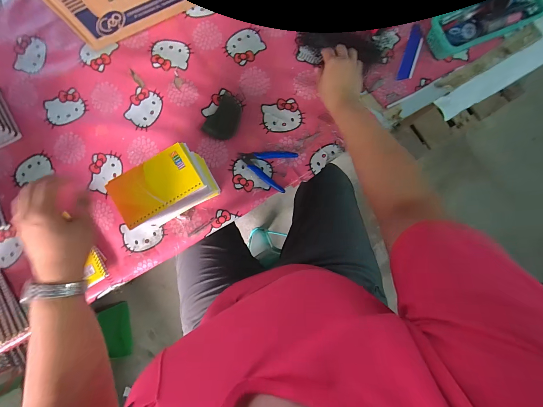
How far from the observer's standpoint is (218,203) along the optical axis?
494 mm

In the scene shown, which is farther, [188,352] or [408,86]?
[408,86]

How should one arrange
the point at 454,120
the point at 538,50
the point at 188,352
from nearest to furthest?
the point at 188,352, the point at 538,50, the point at 454,120

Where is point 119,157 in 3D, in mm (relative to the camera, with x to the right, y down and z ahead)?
(-316, -96, 503)

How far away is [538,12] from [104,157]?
36.19 inches

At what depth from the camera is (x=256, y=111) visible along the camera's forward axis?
513 millimetres

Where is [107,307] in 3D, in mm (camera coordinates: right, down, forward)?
(-723, 458, 1069)

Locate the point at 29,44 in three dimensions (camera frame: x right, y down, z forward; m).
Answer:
(-0.520, -0.341, 0.521)

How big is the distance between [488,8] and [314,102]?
0.381 metres

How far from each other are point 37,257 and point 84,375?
14.7 cm

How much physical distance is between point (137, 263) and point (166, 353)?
0.265m

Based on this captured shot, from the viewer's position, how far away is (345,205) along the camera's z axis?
57.0 centimetres

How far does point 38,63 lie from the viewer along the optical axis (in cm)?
52.2

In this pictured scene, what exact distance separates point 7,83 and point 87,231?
0.465 m

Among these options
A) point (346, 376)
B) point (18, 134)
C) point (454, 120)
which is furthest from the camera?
point (454, 120)

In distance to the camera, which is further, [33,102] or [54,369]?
[33,102]

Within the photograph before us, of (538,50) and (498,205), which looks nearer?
(538,50)

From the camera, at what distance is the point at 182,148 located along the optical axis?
1.254 ft

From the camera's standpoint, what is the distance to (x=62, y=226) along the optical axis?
0.296 metres

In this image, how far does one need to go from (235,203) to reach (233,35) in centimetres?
36.9

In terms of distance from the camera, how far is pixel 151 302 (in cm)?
114.9

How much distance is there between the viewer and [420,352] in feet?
0.517

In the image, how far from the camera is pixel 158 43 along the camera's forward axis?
1.726 feet
